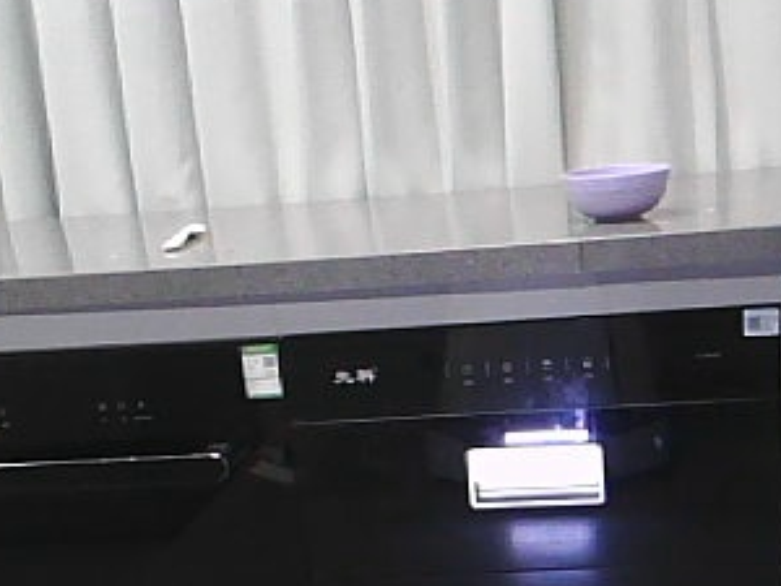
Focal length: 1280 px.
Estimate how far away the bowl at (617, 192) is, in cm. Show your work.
Actual span ~ 11.0 cm
Opposite edges: (568, 192), (662, 192)
Apparent span = 662 - 568 = 94 px
Distance from the camera = focal length * actual span / apparent span = 1280 * 11.0 / 94 = 149.8 cm
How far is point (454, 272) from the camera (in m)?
1.459
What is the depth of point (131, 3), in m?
2.041
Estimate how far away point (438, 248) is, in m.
1.467
